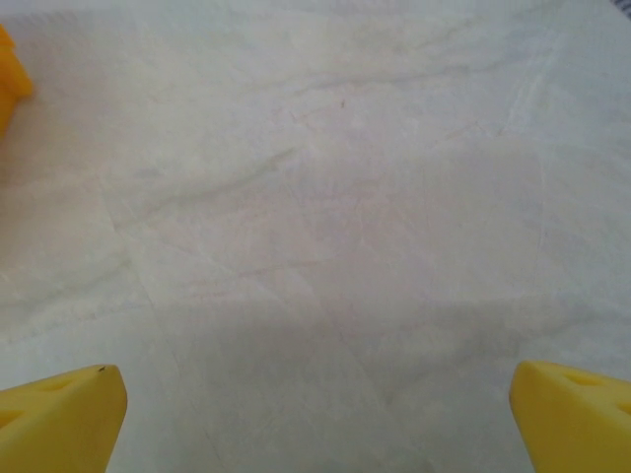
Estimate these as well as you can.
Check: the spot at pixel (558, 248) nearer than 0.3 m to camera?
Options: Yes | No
Yes
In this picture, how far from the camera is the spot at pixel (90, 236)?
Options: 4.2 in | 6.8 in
6.8 in
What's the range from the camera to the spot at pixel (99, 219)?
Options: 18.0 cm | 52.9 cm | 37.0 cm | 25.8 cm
18.0 cm
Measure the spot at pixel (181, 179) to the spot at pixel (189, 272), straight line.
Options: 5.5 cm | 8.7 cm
5.5 cm
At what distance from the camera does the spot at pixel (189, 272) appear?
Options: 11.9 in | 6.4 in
6.4 in
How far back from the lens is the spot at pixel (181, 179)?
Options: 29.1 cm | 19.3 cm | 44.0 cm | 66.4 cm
19.3 cm
